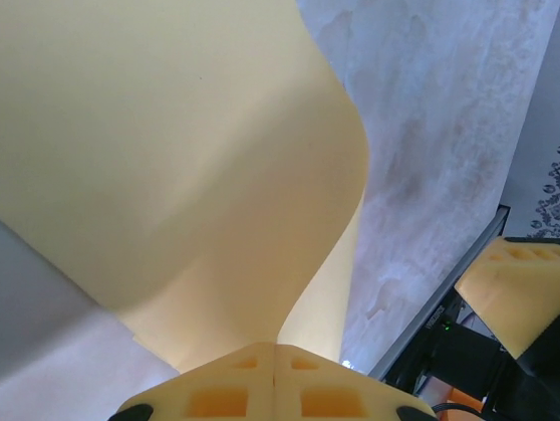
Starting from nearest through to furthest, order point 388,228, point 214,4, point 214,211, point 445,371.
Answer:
1. point 214,4
2. point 214,211
3. point 388,228
4. point 445,371

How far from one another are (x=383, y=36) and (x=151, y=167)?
0.116 metres

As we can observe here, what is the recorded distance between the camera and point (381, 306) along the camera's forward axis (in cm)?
27.2

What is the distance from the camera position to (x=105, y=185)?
8.7cm

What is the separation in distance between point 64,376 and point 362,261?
16.0 centimetres

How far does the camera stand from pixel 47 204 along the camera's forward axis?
79mm

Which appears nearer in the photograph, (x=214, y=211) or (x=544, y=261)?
(x=214, y=211)

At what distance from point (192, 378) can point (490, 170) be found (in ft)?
1.405

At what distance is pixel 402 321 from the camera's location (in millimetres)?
331

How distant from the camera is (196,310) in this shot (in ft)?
0.403

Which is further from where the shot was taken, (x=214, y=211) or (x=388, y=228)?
(x=388, y=228)

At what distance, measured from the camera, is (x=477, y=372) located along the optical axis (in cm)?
36.3

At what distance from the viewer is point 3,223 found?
2.90 inches

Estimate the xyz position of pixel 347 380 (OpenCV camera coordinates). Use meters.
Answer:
(0.012, 0.031, 0.072)

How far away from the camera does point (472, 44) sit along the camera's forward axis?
0.249 meters

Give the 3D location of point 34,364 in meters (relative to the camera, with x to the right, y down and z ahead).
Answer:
(-0.056, 0.035, 0.087)

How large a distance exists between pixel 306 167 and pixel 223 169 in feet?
0.136

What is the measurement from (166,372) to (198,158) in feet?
0.226

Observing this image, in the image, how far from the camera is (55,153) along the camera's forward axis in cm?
7.7

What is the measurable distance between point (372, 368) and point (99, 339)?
0.831 ft

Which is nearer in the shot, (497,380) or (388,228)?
(388,228)

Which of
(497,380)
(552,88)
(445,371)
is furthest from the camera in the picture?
(552,88)

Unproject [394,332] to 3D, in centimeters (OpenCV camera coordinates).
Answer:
(9.4, 10.0, 32.3)
